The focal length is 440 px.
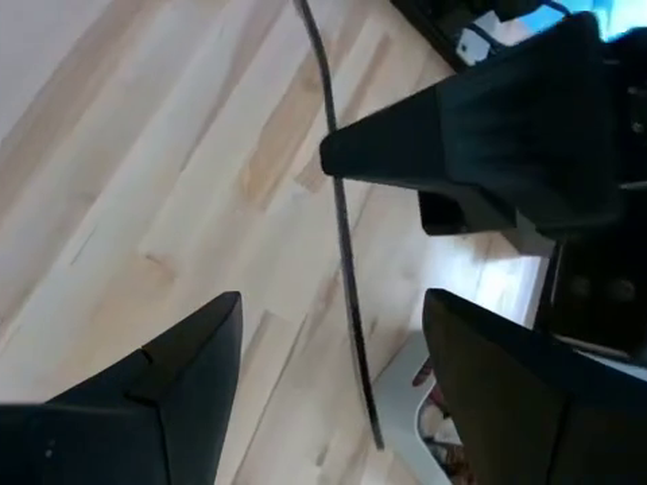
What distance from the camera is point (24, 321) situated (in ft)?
1.010

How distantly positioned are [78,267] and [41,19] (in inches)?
7.74

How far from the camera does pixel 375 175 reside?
13.3cm

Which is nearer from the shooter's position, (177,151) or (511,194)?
(511,194)

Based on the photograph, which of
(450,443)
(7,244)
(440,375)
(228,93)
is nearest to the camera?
(440,375)

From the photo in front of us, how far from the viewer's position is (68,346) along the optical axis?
1.057 ft

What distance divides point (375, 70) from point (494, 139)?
428 mm

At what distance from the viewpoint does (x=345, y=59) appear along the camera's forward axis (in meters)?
0.500

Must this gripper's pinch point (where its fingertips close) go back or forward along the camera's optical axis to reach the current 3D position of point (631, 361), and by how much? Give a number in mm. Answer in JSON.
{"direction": "forward", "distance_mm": 41}

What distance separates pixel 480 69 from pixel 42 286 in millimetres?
328

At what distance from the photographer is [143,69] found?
370mm

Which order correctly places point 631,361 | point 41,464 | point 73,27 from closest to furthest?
point 41,464, point 631,361, point 73,27

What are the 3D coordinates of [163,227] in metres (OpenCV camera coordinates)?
(-0.138, -0.013, 0.370)

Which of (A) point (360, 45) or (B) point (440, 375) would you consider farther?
(A) point (360, 45)

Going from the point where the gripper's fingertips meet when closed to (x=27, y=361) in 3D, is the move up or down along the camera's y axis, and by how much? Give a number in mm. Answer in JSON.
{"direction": "down", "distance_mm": 69}

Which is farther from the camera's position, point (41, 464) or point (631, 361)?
point (631, 361)

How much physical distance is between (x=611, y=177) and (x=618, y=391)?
0.075m

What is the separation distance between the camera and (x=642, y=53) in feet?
0.400

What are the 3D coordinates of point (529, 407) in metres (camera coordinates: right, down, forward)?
(0.031, 0.025, 0.069)

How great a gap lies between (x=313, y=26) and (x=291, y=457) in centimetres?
44.8

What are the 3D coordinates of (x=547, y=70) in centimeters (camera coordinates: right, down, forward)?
(6.4, -4.9, 12.7)

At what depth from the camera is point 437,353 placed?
0.328ft

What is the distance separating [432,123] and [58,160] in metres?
0.310

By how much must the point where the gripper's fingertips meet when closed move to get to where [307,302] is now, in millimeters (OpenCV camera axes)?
(-21, 43, 336)

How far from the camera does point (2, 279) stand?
0.302 metres

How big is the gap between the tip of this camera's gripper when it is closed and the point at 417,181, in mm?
50

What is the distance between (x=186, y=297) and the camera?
1.235 ft
